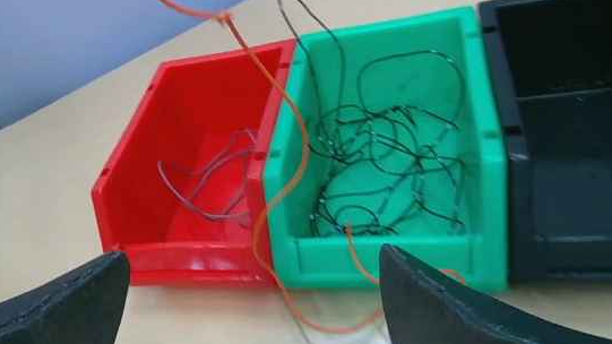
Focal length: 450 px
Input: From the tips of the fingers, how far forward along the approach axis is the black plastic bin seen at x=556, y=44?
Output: around 18.2 cm
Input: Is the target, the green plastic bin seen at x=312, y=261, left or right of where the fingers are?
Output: right
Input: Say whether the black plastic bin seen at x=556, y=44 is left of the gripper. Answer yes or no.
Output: no
